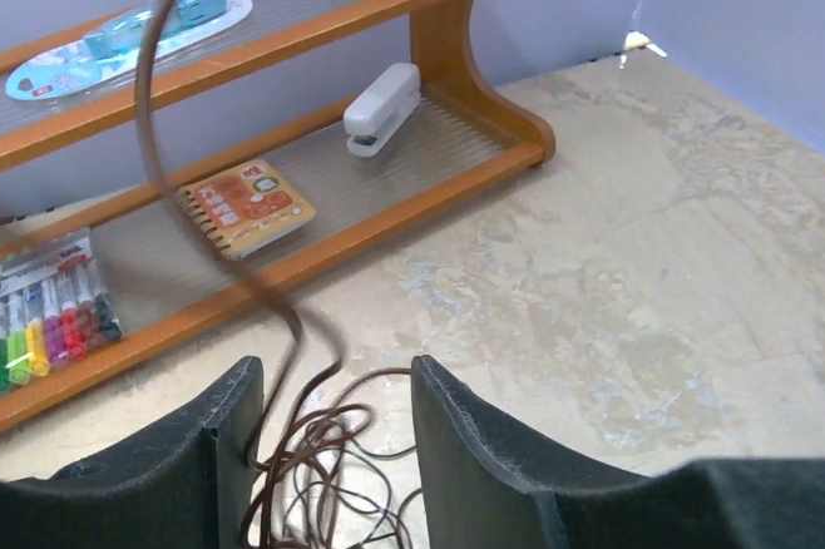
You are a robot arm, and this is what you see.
I'm curious how wide the stapler at (381, 107) is.
(A) 0.022 m (B) 0.065 m (C) 0.032 m (D) 0.045 m
-> D
Find the distance between the notebook at (247, 208) and the camera.
(A) 0.284 m (B) 0.662 m (C) 0.186 m (D) 0.434 m
-> D
how far between the notebook at (247, 208) and the stapler at (381, 107)
(A) 0.144 m (B) 0.068 m
-> A
From the camera, how far is the stapler at (381, 107)?
(A) 0.226 m (B) 0.111 m (C) 0.459 m (D) 0.933 m
-> C
